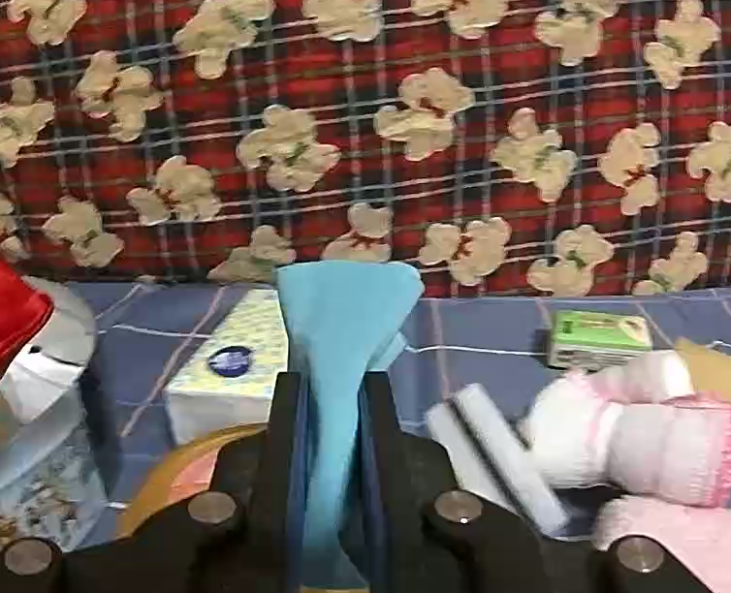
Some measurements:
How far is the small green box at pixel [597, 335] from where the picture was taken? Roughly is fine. 37 cm
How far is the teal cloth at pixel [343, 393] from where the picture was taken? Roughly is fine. 11 cm
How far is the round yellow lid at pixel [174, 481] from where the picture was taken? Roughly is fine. 20 cm
